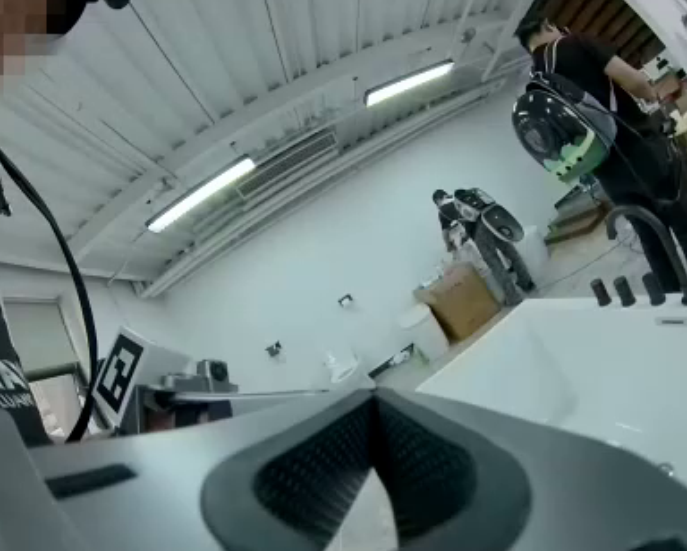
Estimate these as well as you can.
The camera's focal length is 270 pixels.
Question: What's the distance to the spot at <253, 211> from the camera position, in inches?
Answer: 118 in

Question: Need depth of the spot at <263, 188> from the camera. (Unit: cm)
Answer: 283 cm

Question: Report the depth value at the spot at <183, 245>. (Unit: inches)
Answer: 128 in

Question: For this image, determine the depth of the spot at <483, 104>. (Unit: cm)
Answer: 326 cm

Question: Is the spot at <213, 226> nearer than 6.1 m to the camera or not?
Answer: yep

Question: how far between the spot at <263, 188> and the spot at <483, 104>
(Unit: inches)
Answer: 133 in

